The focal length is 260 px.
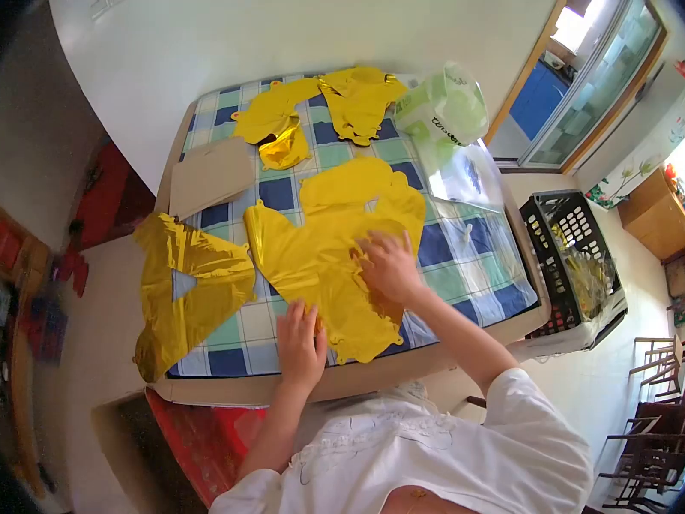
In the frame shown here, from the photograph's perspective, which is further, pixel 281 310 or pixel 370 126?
pixel 370 126

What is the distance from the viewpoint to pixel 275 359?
428 mm

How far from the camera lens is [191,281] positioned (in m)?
0.472

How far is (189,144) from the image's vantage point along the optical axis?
2.012 feet

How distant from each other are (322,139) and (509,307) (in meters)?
0.589

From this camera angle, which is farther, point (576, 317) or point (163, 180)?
point (163, 180)

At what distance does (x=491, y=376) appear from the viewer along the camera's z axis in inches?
13.49

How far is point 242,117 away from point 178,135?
0.695 ft

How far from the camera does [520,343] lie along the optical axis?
68.6 cm

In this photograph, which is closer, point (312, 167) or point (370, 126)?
point (312, 167)

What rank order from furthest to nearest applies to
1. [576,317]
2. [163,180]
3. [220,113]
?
[220,113] → [163,180] → [576,317]

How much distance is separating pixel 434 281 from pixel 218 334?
428 mm

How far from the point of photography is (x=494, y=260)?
0.526 m

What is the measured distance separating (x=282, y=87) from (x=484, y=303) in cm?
83.9

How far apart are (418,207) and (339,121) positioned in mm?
334

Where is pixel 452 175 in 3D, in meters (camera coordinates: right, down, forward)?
(0.270, -0.202, 0.592)

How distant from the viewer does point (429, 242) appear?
20.81 inches

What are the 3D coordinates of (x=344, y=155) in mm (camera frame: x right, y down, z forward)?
(4, -243, 599)

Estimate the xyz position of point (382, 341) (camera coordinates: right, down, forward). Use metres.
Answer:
(0.070, 0.148, 0.443)

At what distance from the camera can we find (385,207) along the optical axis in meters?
0.548

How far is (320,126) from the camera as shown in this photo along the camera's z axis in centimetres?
64.0

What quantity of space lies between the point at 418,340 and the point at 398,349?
0.040m

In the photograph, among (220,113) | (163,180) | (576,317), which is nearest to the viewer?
(576,317)
